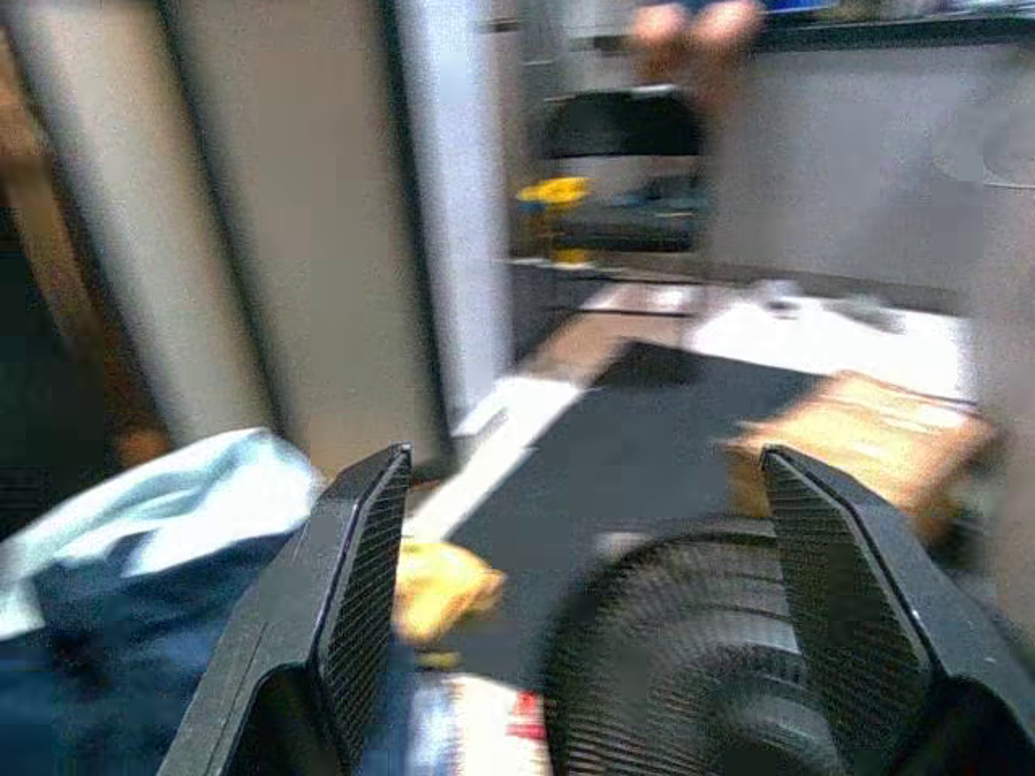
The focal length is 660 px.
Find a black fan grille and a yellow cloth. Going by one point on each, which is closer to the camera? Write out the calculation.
Black fan grille: pixel (861, 645), depth ≈ 8.0 cm
Yellow cloth: pixel (443, 582), depth ≈ 42.8 cm
Compare the depths: 8.0 < 42.8
Answer: black fan grille
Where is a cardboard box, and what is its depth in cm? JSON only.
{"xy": [908, 443], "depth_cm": 105.8}
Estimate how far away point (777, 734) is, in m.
0.394
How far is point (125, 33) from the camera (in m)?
0.823
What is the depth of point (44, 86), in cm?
76.7
